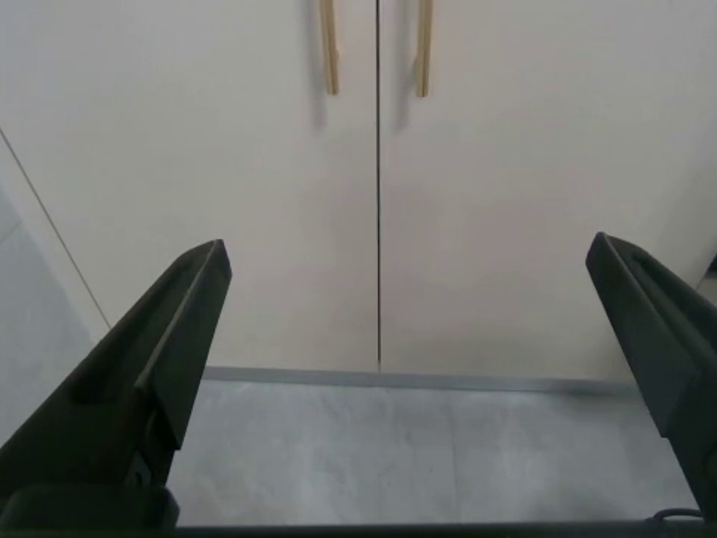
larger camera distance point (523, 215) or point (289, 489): Point (289, 489)
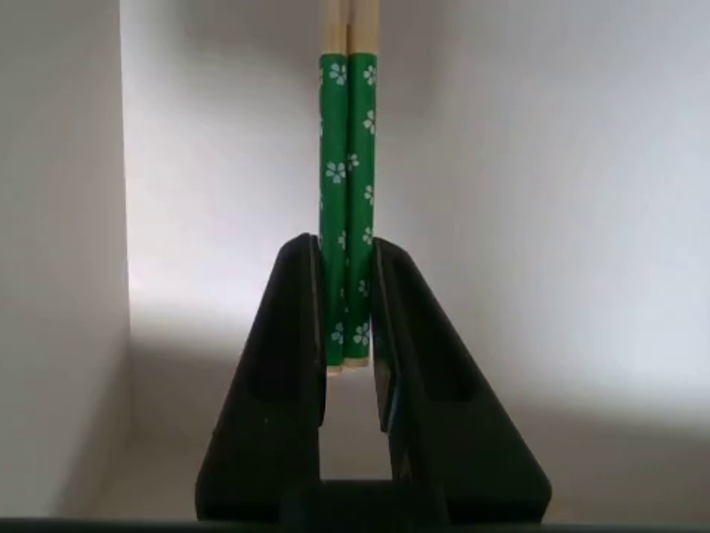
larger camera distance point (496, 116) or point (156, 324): Point (156, 324)
